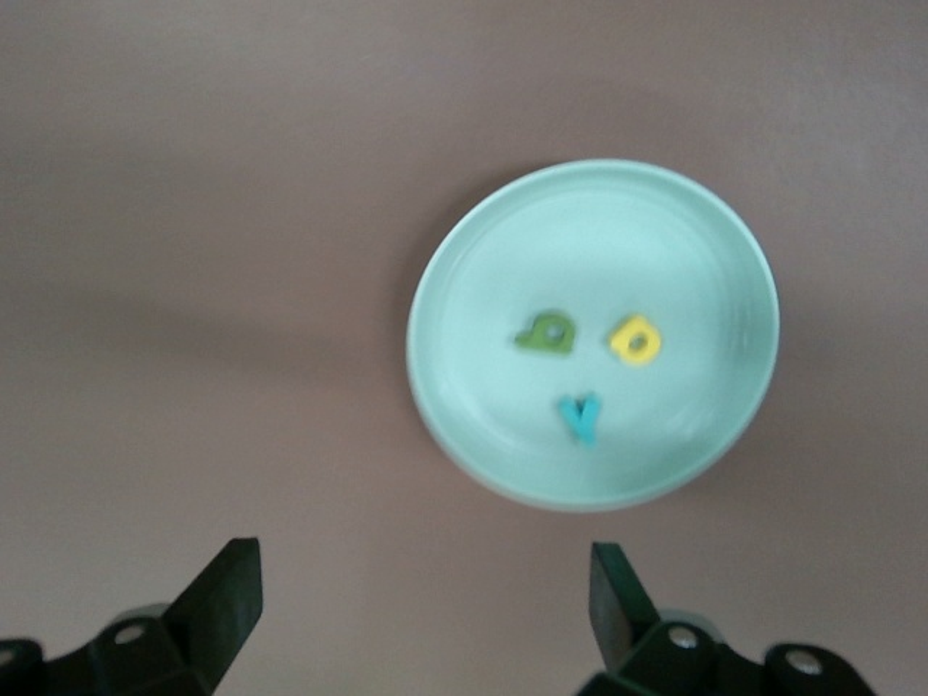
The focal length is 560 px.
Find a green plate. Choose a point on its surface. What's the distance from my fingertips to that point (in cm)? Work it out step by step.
Where the fingertips would meet: at (430, 554), depth ~ 16.4 cm
Green plate: at (682, 247), depth ~ 29.9 cm
Forward = object depth - fingertip depth = 29.9 - 16.4 = 13.5 cm
Right of the fingertips ~ 12.5 cm
Down from the fingertips ~ -11.5 cm
Distance = sqrt(forward**2 + right**2 + down**2) = sqrt(13.5**2 + 12.5**2 + (-11.5)**2) = 21.7 cm
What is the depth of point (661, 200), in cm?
28.6
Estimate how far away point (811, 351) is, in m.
0.325
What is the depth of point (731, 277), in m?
0.298
